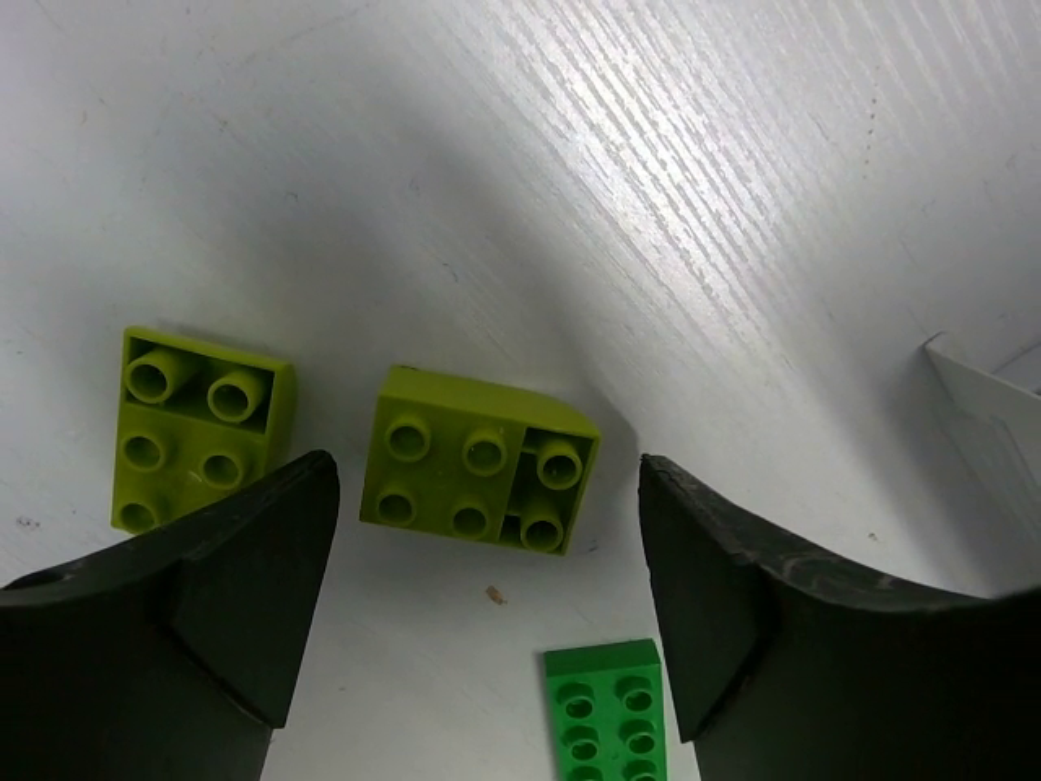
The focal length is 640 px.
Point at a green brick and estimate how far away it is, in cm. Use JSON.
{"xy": [602, 687], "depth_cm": 17.3}
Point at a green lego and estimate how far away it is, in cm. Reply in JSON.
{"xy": [475, 459], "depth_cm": 13.3}
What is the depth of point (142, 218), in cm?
13.5
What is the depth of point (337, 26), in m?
0.123
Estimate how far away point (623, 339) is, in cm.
14.7
